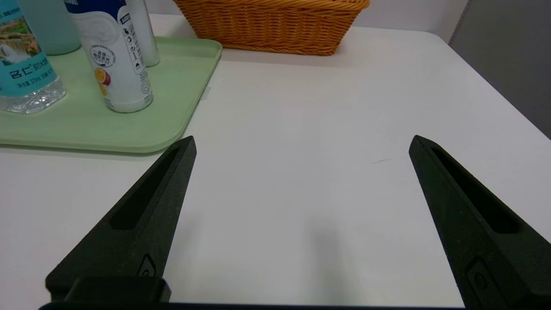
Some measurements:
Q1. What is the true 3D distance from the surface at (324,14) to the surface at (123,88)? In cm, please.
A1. approximately 27.3 cm

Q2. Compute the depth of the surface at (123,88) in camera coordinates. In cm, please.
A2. approximately 28.4 cm

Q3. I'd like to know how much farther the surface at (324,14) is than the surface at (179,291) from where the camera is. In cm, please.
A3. approximately 20.9 cm

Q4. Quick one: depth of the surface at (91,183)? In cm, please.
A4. approximately 23.3 cm

